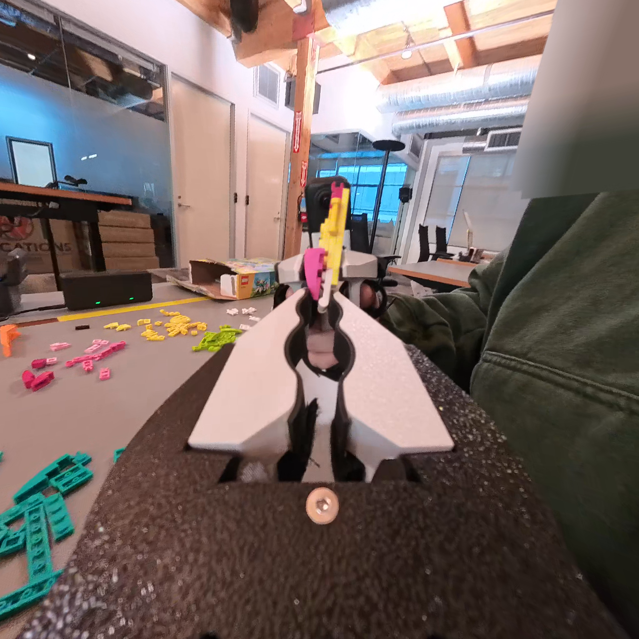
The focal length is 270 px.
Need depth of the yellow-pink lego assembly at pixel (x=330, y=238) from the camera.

The yellow-pink lego assembly at pixel (x=330, y=238) sits about 5.5in away.

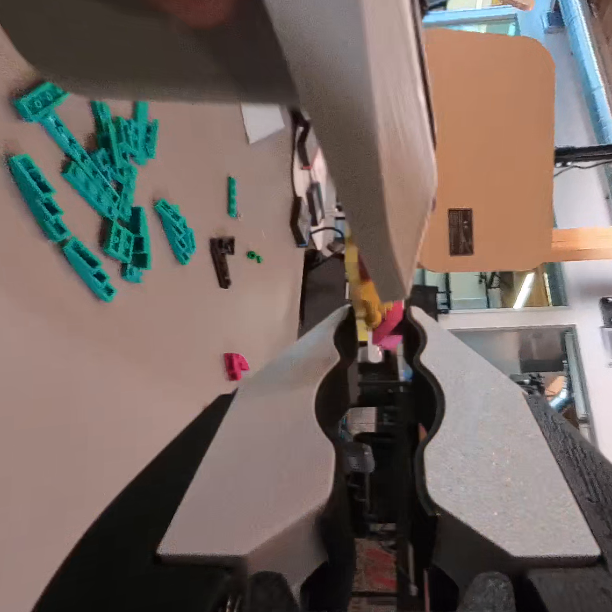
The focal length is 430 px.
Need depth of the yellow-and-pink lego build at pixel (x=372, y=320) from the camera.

The yellow-and-pink lego build at pixel (x=372, y=320) sits about 5.1in away.

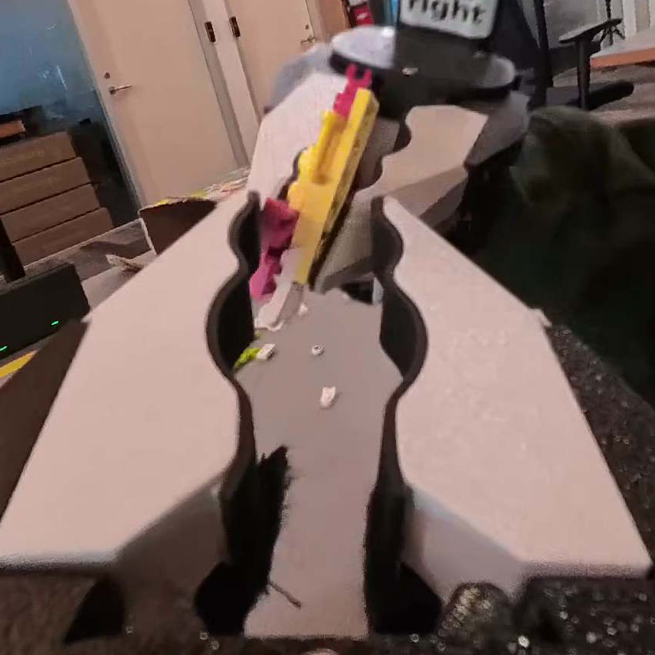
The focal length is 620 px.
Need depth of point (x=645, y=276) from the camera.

Point (x=645, y=276) sits about 10.9in away.

